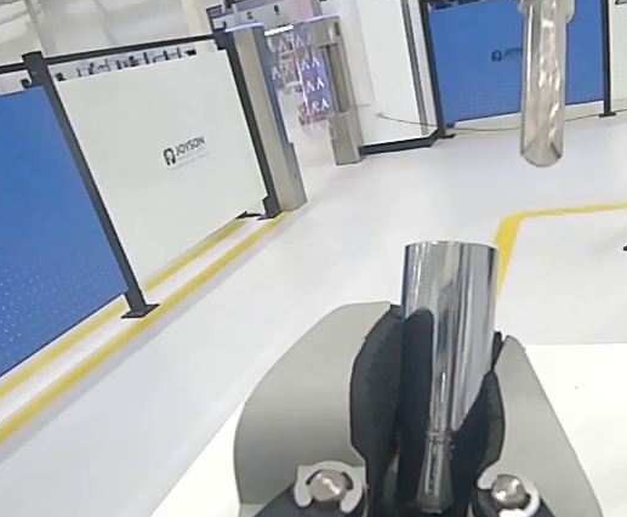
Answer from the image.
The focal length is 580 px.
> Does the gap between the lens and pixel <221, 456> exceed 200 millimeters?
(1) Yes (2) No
(1)
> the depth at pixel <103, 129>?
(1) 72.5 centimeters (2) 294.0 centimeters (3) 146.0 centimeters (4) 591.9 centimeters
(2)
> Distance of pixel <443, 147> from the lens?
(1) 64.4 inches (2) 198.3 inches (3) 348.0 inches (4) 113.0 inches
(2)
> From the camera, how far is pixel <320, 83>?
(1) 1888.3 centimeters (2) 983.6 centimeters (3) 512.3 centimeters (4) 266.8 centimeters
(3)
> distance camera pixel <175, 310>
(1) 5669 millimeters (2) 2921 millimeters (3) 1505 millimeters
(2)
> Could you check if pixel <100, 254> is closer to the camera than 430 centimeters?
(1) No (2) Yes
(2)
